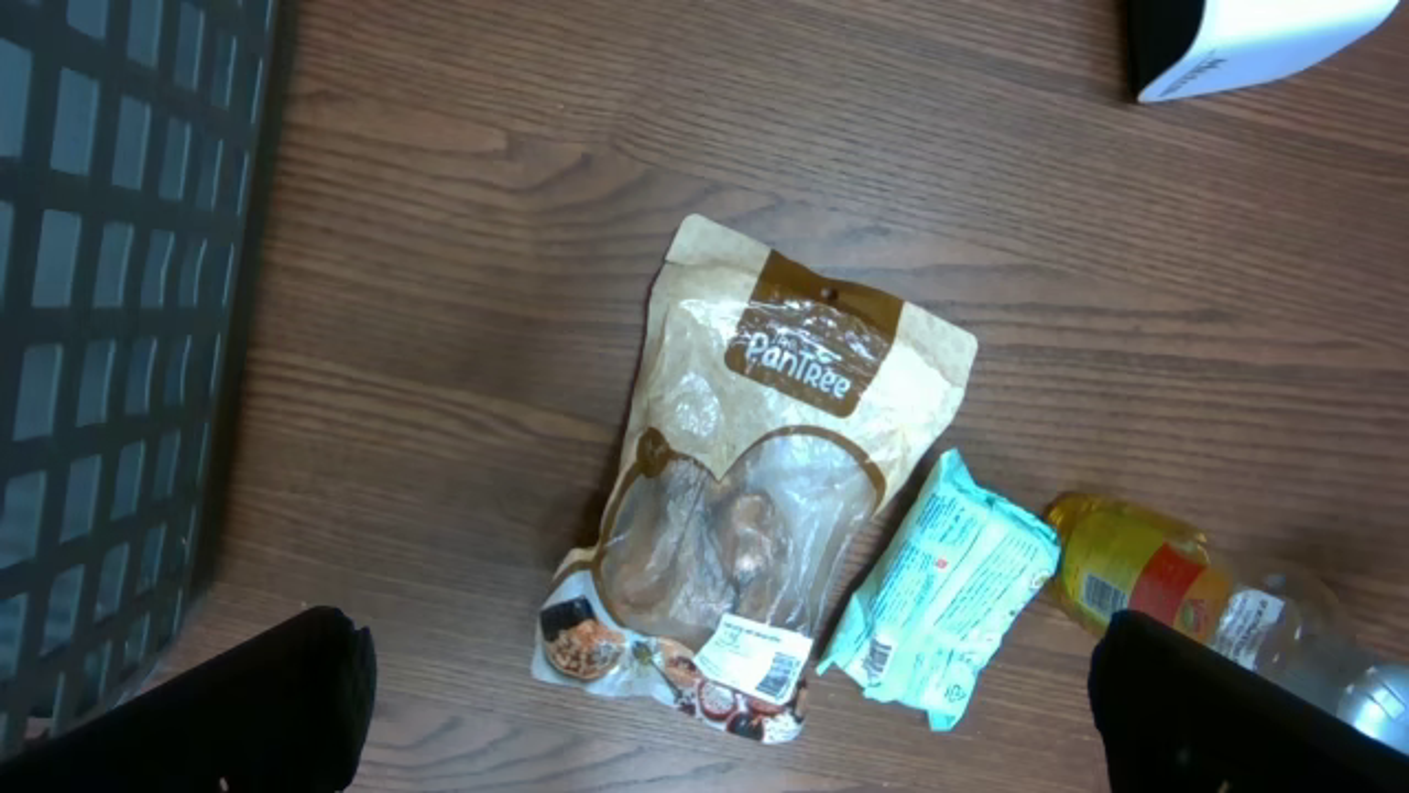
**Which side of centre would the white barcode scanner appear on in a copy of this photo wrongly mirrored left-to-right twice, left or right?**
Right.

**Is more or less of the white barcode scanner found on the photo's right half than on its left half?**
More.

